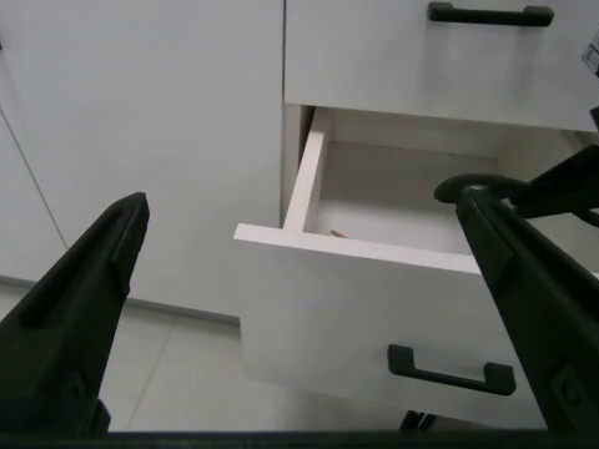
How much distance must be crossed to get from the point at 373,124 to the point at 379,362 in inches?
16.36

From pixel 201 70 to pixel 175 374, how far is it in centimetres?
53.9

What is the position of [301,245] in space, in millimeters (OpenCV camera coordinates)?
(1, 14, 273)

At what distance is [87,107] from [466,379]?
50.1 cm

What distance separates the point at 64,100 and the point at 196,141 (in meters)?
0.169

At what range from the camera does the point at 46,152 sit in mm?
535

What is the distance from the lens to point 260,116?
0.468 metres

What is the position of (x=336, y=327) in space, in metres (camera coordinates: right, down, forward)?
(0.029, 0.084, 0.333)

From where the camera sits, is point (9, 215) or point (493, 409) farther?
point (9, 215)

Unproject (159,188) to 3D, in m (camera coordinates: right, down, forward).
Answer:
(-0.193, -0.049, 0.550)

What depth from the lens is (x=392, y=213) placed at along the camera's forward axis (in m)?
0.585

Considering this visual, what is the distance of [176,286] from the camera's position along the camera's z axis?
2.209 feet

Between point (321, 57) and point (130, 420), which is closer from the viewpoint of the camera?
point (321, 57)

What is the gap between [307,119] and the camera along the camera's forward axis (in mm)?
498

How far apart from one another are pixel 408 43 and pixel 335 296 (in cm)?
26.1

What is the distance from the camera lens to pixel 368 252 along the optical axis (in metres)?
0.276

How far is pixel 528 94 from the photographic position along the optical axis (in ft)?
1.376

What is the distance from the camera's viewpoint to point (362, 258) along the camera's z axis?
0.271 m

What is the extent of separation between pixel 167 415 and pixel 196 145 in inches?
18.58

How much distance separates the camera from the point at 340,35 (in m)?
0.404

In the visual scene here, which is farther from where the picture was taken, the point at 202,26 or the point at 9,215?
the point at 9,215
